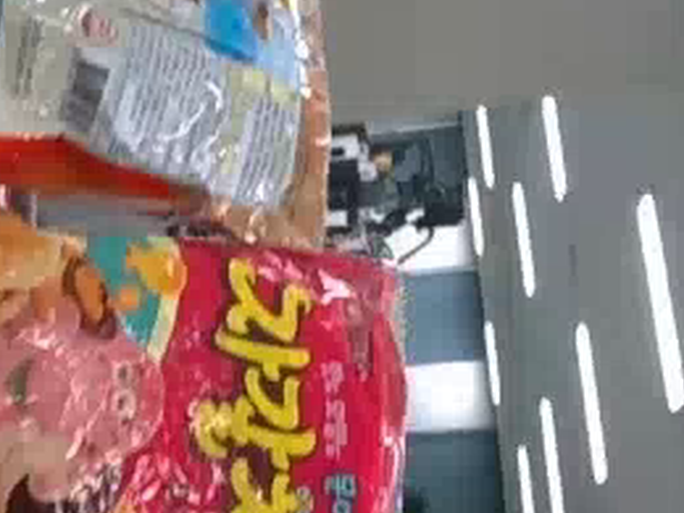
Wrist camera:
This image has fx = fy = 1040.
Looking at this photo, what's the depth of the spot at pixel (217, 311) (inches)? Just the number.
16.8
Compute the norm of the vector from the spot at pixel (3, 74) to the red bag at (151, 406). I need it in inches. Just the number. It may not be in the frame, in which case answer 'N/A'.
5.7
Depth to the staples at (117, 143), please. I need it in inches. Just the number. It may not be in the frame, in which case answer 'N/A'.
N/A
